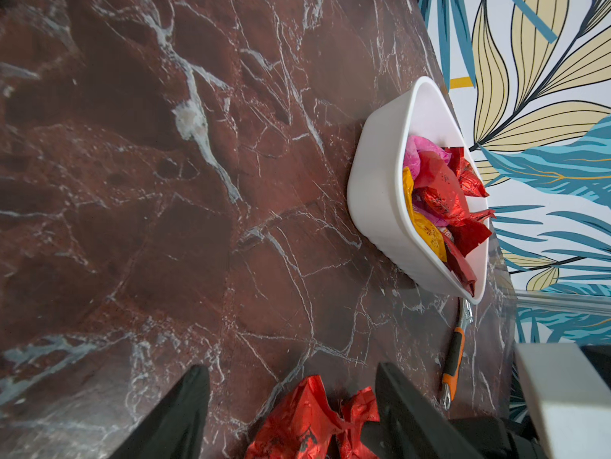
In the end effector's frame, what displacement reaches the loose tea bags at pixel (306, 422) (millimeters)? The gripper should go 9 mm right, 85 mm down and 30 mm forward.
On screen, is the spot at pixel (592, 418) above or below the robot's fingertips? In the photo, the spot at pixel (592, 418) is below the robot's fingertips.
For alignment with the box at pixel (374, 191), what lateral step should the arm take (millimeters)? Just about 72 mm right.
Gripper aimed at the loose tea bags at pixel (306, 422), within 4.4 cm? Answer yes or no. No
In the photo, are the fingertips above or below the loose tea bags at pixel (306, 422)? In the photo, the fingertips are above the loose tea bags at pixel (306, 422).
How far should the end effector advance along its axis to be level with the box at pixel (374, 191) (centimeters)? Roughly 14.9 cm.
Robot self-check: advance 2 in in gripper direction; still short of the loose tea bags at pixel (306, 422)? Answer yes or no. No
